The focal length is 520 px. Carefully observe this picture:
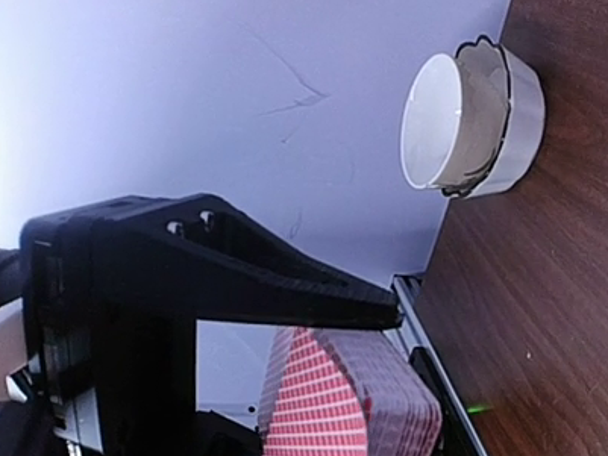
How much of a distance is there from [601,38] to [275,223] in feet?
1.292

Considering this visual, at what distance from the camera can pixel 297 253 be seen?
159 millimetres

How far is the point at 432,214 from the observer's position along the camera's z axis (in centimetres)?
60.1

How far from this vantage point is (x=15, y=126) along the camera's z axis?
49.6 centimetres

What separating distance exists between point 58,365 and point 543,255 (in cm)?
33.9

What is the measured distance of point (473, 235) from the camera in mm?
466

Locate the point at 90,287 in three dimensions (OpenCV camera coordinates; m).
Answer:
(-0.055, 0.014, 0.124)

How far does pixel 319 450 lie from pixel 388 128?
0.471 metres

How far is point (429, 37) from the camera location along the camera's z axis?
0.495 m

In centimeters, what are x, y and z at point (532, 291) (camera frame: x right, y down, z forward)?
(17.5, 4.8, 36.5)

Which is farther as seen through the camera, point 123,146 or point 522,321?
point 123,146

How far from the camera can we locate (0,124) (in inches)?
19.40

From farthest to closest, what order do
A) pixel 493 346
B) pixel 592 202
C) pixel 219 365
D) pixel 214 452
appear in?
pixel 219 365 > pixel 493 346 > pixel 592 202 > pixel 214 452

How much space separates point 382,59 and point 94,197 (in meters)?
0.345

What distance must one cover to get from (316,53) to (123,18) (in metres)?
0.196

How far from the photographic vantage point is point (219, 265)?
125mm

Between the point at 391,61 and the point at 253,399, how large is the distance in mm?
487

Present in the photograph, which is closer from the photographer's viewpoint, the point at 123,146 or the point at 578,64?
the point at 578,64

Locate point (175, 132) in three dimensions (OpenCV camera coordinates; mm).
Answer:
(-136, -100, 525)

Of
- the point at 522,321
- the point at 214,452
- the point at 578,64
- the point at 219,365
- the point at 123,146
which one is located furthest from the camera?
the point at 219,365

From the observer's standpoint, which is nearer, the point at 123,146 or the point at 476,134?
the point at 476,134

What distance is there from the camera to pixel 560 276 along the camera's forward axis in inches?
13.21

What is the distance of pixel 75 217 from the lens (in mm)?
124
